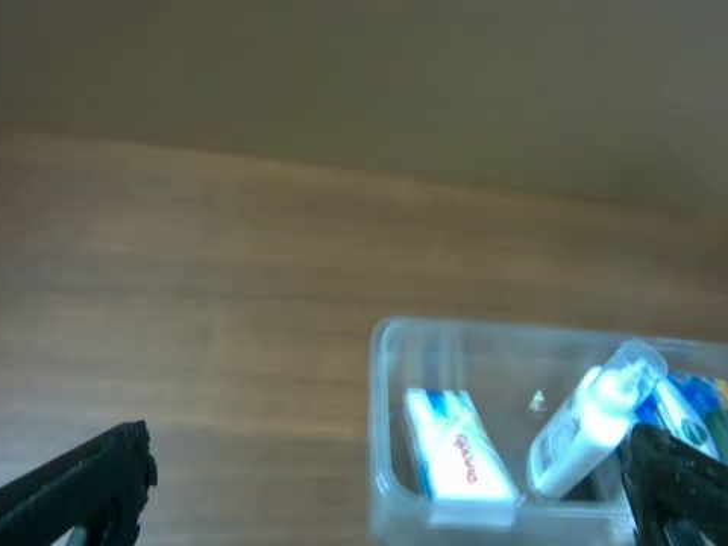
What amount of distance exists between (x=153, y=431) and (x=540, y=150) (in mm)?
539

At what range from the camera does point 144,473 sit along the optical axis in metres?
0.096

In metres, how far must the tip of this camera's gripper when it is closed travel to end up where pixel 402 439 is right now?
0.305

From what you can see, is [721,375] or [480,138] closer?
[721,375]

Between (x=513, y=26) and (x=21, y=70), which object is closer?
(x=513, y=26)

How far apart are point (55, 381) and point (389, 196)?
1.324 ft

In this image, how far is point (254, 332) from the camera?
17.33 inches

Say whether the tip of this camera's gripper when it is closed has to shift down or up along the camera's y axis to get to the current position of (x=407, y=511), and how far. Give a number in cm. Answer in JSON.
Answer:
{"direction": "down", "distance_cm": 9.3}

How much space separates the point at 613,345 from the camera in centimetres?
35.6

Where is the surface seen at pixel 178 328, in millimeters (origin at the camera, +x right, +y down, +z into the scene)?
(-159, 48, 433)

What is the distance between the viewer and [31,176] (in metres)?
0.556

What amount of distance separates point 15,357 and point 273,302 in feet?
0.667

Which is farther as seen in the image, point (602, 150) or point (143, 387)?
point (602, 150)

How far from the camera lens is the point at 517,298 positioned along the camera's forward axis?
52.2cm

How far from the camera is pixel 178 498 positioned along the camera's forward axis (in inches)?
13.03

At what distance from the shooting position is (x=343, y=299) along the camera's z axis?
48.5 centimetres

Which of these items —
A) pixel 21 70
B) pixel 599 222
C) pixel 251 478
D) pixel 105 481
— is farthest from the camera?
pixel 599 222

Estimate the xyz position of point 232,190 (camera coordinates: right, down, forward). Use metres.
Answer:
(-0.153, -0.097, 0.588)

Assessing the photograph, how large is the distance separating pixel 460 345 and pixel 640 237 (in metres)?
0.438

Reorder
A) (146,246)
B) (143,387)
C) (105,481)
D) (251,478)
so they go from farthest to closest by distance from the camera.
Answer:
(146,246), (143,387), (251,478), (105,481)

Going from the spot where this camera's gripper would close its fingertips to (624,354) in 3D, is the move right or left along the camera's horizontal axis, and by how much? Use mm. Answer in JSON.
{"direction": "right", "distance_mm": 165}

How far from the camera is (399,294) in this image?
501 mm

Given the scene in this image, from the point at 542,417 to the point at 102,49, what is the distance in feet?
1.932

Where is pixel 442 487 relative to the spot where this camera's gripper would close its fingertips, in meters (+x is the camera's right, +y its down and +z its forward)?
(0.042, 0.093, 0.192)

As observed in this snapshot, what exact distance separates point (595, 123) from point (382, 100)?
0.877 feet

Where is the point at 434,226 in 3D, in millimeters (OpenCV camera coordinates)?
(87, -56, 595)

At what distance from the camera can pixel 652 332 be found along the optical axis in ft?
1.674
